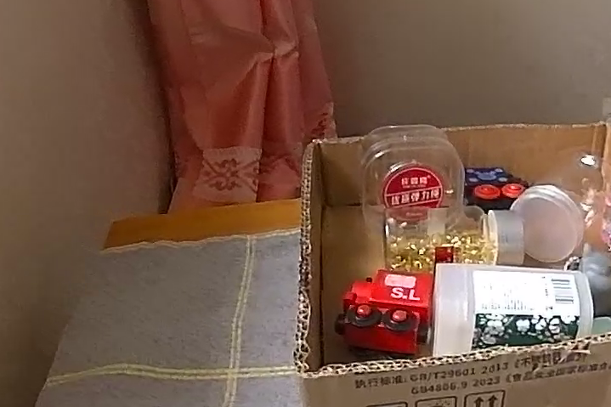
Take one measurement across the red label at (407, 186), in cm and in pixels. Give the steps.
Actual size ≈ 4.2 cm
Opposite edges: (382, 188), (441, 185)
Apparent size = √((441 − 382)² + (188 − 185)²) = 59 px
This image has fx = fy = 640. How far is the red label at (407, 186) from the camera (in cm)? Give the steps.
Depth = focal length × actual size / apparent size = 640 × 4.2 / 59 = 45.6 cm
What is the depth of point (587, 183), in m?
0.492
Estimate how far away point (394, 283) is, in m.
0.373
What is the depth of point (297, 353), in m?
0.295
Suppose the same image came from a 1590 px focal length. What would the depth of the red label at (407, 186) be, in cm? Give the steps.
Depth = focal length × actual size / apparent size = 1590 × 4.2 / 59 = 113.2 cm
